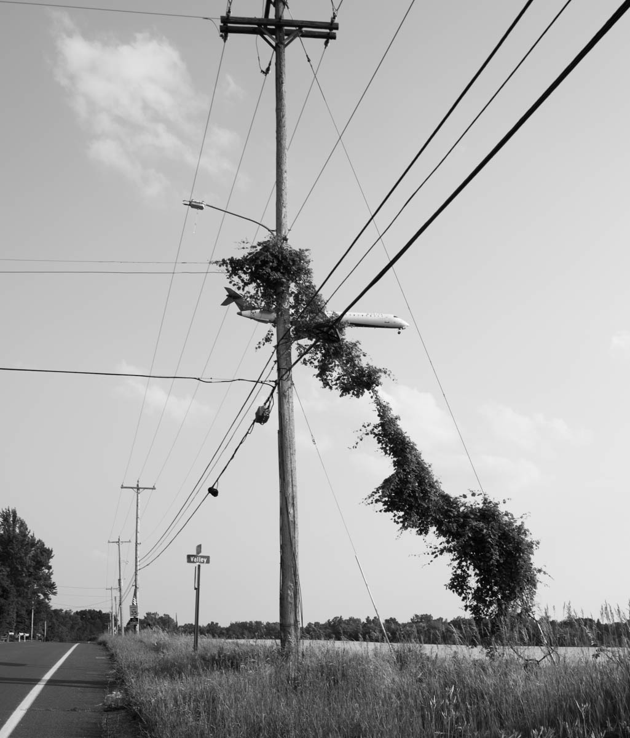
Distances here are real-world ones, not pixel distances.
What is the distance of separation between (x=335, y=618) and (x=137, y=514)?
40584 mm

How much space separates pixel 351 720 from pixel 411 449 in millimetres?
14131

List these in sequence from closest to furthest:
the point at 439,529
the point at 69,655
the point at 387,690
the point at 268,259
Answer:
the point at 387,690, the point at 268,259, the point at 439,529, the point at 69,655

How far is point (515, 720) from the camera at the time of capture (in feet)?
20.5

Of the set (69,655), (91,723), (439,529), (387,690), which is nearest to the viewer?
(387,690)

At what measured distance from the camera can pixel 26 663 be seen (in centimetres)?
2123

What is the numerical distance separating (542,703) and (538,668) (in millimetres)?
1407

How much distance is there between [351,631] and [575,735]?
8527 mm

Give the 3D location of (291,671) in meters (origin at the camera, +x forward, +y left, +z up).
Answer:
(10.73, 0.35, -4.52)

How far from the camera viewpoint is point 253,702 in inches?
309

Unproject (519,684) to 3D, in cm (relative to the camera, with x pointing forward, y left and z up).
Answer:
(704, -201, -310)

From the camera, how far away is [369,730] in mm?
6215

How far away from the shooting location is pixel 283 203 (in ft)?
51.8

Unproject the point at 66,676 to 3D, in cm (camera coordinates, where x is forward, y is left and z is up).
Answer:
(1711, 594, -733)

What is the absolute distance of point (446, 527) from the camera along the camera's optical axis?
69.3 feet

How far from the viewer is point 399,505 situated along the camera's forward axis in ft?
67.8

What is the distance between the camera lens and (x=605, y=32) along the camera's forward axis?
5137mm

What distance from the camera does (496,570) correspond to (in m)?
21.5

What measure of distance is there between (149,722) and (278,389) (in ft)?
24.9

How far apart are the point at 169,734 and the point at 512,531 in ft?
53.7

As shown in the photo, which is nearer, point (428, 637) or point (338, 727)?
point (338, 727)

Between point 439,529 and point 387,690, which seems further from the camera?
point 439,529

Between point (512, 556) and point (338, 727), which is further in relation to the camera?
point (512, 556)
